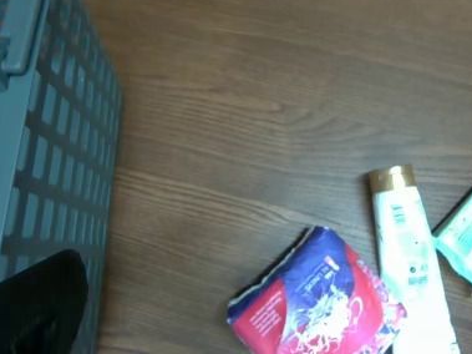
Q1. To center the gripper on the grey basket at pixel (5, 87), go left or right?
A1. Left.

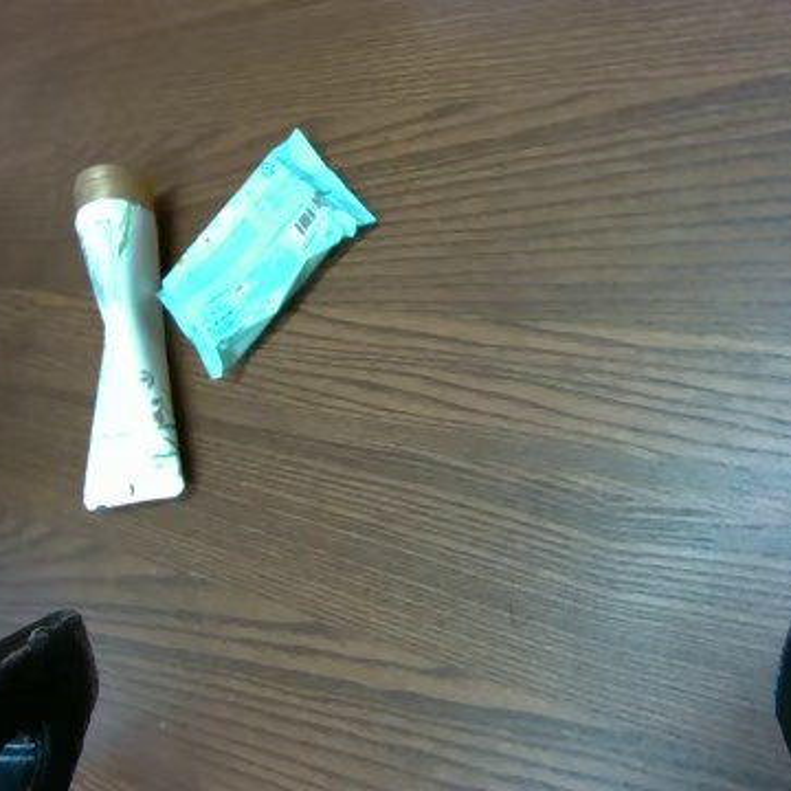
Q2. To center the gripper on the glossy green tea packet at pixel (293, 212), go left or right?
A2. Left.

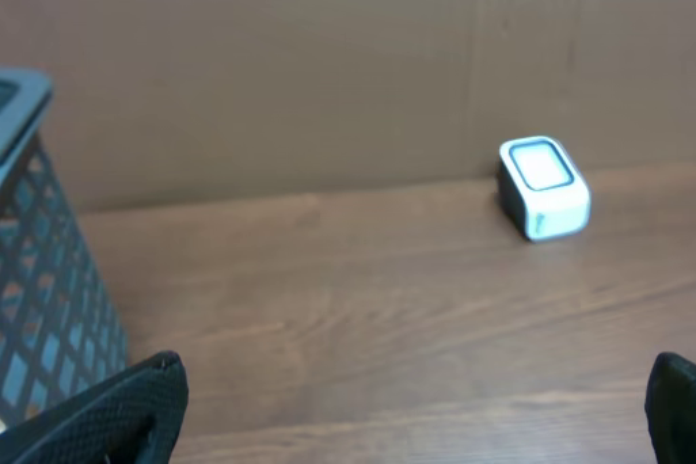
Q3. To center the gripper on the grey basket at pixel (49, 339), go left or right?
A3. Left.

